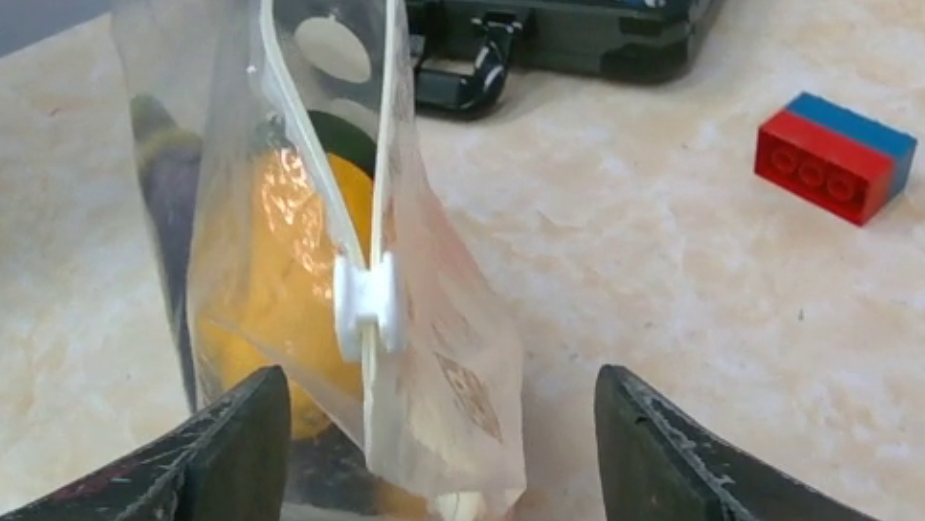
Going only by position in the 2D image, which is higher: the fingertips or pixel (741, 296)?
pixel (741, 296)
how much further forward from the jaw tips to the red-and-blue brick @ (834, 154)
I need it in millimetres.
219 mm
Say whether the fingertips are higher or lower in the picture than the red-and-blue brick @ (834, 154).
lower
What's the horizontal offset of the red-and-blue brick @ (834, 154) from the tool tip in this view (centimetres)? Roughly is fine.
18 cm right
